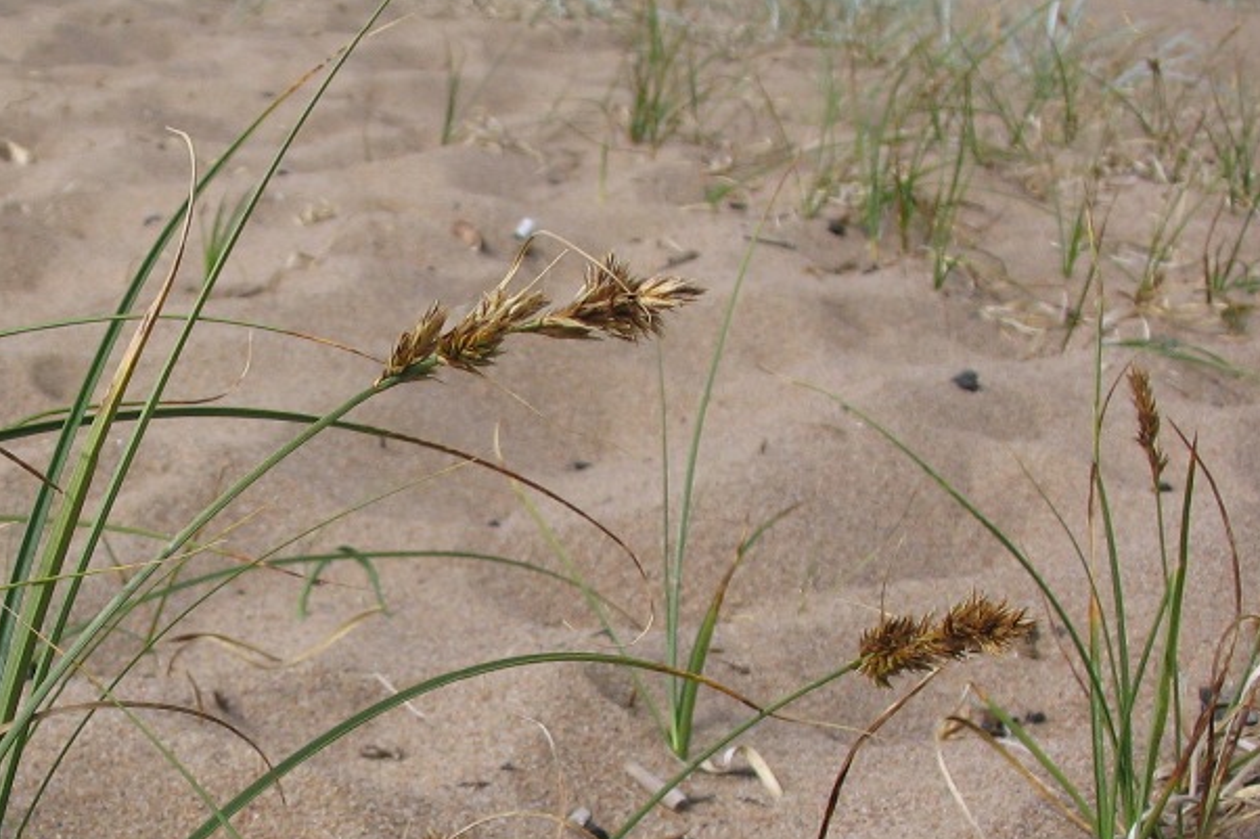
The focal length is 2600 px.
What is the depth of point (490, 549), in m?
1.048
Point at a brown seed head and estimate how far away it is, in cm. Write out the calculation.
Position in the image: (942, 639)
Endpoints: (861, 655), (1030, 620)
Apparent size = sqrt((1030 - 861)^2 + (655 - 620)^2) = 173 px
Real size: about 3.2 cm
Distance from the camera = focal length * real size / apparent size = 2600 * 3.2 / 173 = 48.1 cm
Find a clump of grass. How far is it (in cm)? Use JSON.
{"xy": [1148, 662], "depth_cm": 76.5}
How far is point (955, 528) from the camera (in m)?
1.058
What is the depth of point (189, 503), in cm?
105.9
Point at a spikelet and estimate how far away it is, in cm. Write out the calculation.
Position in the image: (543, 319)
Endpoints: (384, 363), (702, 289)
Apparent size = sqrt((702 - 384)^2 + (363 - 289)^2) = 326 px
Real size: about 5.6 cm
Distance from the camera = focal length * real size / apparent size = 2600 * 5.6 / 326 = 44.7 cm
